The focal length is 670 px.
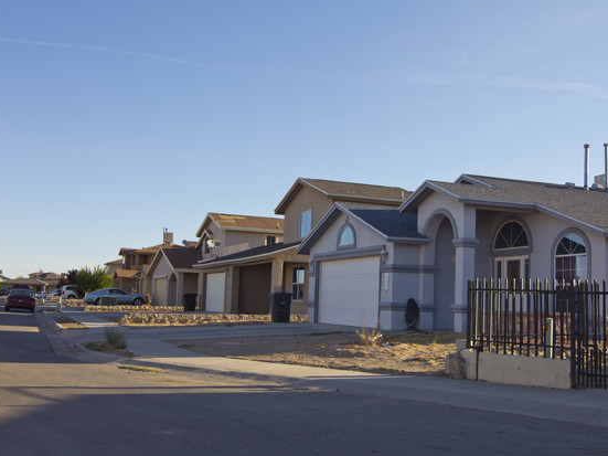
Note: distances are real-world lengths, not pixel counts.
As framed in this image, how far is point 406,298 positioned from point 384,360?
23.5ft

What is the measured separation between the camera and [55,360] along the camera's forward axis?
15526 mm

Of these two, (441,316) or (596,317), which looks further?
(441,316)

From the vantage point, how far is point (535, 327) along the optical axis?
38.8 feet

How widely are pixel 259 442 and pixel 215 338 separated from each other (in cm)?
1438

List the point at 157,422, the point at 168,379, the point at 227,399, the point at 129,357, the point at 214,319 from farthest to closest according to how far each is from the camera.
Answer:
1. the point at 214,319
2. the point at 129,357
3. the point at 168,379
4. the point at 227,399
5. the point at 157,422

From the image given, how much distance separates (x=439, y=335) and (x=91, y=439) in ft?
48.4

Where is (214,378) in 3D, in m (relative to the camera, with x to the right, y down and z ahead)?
(-1.75, 2.94, 13.16)

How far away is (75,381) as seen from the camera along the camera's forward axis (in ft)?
38.7

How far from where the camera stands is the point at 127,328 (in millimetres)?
25739

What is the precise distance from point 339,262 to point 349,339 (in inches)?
290

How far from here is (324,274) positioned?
27.4 metres

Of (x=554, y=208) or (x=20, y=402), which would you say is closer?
(x=20, y=402)

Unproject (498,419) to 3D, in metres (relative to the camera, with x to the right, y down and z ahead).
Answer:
(2.61, 2.57, 8.96)

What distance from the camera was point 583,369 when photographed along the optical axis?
1107 cm

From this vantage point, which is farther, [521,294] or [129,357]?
[129,357]

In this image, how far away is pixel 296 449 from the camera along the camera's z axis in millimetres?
6780

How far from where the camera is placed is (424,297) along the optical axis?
22.1 metres

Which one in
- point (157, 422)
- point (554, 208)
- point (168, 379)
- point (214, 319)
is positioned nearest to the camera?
point (157, 422)

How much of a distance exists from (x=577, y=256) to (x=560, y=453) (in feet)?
45.2

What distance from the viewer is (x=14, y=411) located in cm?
861

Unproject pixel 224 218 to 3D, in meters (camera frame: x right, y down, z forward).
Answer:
(-5.80, -0.72, 49.05)

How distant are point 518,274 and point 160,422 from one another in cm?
1620
